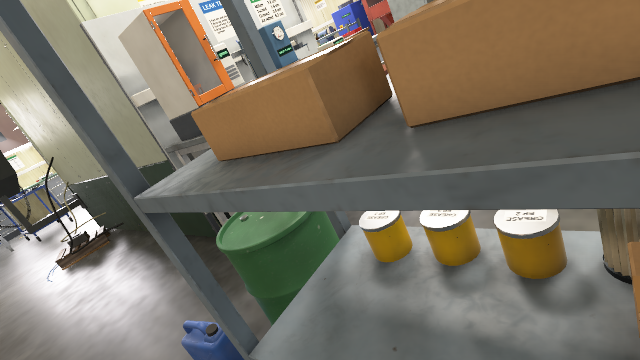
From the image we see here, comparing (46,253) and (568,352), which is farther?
(46,253)

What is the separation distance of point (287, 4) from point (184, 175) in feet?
10.651

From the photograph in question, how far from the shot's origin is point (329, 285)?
2.531 feet

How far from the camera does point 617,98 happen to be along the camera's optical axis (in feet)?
0.634

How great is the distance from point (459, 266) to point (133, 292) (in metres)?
2.716

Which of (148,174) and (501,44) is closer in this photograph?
(501,44)

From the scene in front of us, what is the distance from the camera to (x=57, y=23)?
7.674 ft

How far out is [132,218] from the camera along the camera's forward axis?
3855mm

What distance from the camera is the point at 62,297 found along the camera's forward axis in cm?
323.8

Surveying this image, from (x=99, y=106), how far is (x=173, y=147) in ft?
3.045

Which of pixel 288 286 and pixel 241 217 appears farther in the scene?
pixel 241 217

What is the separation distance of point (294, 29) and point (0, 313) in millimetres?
4188

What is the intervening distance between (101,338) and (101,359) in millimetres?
257

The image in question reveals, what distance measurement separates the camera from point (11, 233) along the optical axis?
814.4 centimetres

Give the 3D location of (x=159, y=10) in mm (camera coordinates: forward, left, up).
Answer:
(1787, 825, 872)

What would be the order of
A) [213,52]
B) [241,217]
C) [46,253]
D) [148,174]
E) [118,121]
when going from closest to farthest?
[241,217] → [213,52] → [118,121] → [148,174] → [46,253]

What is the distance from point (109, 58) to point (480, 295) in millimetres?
2430

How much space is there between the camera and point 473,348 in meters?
0.507

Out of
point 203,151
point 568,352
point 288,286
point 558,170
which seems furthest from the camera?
point 203,151

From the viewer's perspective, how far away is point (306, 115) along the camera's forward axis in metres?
0.345

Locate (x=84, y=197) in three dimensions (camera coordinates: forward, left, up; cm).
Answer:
(455.6, 308.8, -22.9)

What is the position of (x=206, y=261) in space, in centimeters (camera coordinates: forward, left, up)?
(259.0, 84.6, -60.7)

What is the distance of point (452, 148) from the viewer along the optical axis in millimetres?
226
